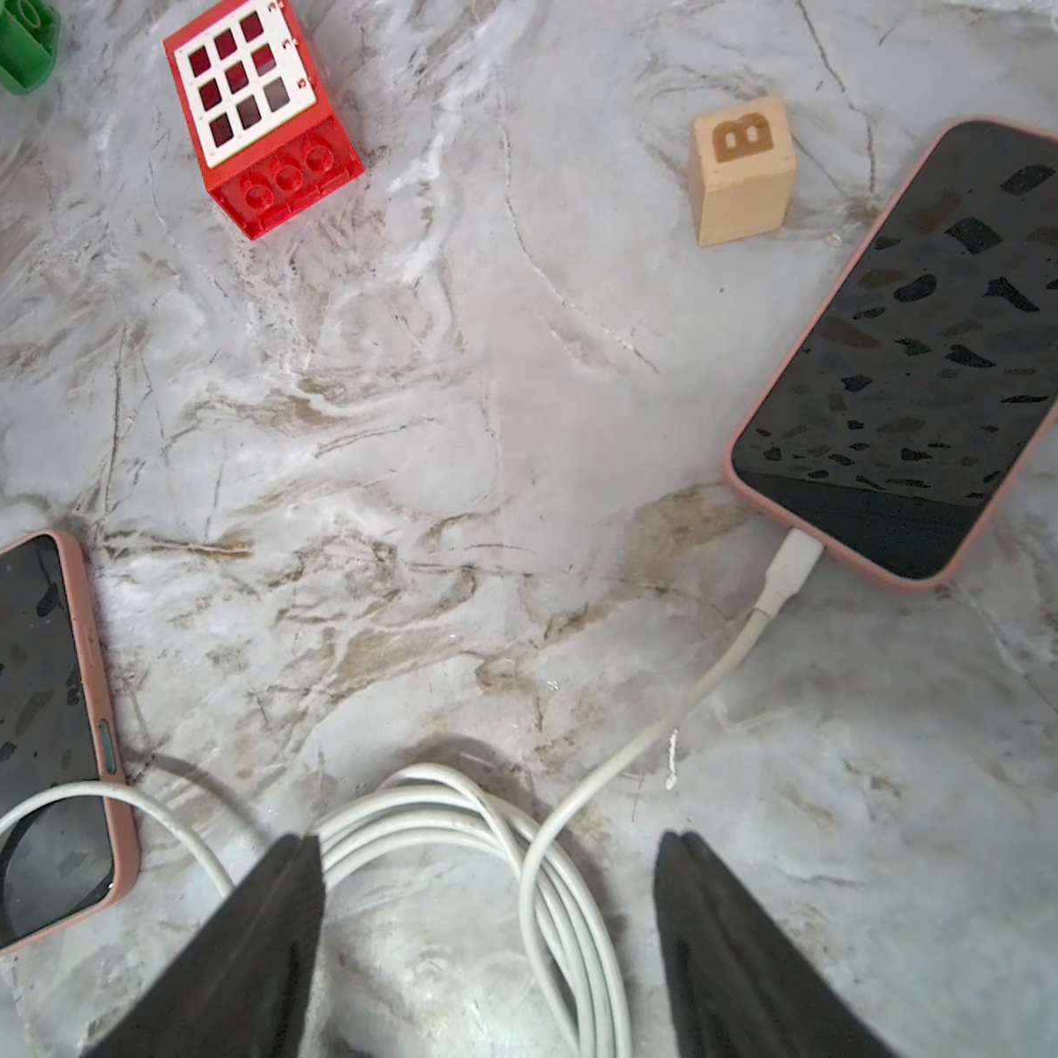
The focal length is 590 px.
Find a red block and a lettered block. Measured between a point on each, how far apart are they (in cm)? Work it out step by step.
Red block: pixel (271, 145), depth ≈ 25.1 cm
Lettered block: pixel (742, 170), depth ≈ 20.0 cm
Offset across the image ≈ 18.2 cm
Depth offset = 25.1 - 20.0 = 5.1 cm
Straight-line distance = sqrt(offset across the image^2 + depth offset^2) = sqrt(18.2^2 + 5.1^2) = 18.9 cm
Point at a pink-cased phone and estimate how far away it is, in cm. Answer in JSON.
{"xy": [760, 501], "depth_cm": 19.4}
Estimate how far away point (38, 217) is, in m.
0.33
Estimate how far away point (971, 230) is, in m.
0.20
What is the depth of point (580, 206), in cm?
24.5
